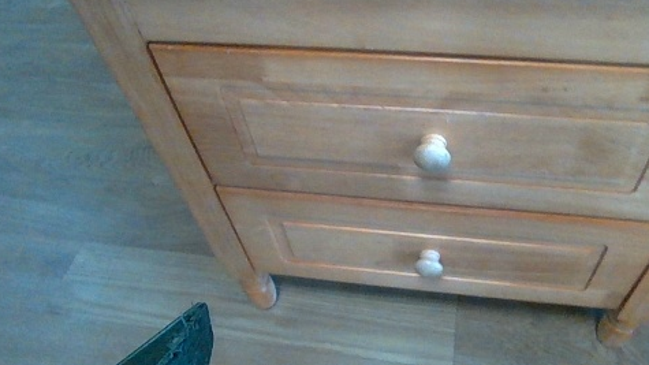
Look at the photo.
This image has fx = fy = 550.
The round knob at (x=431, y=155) should sit in the middle of the final image. Trimming is not allowed, only adding canvas: which side, right or left?
Right
Which way, right or left, should you tell someone standing in front of the camera and facing it to turn so the round knob is straight ahead?
Left
Which side of the drawer at (x=564, y=260) would you tap to send it toward the middle of the picture, left or right?
Right
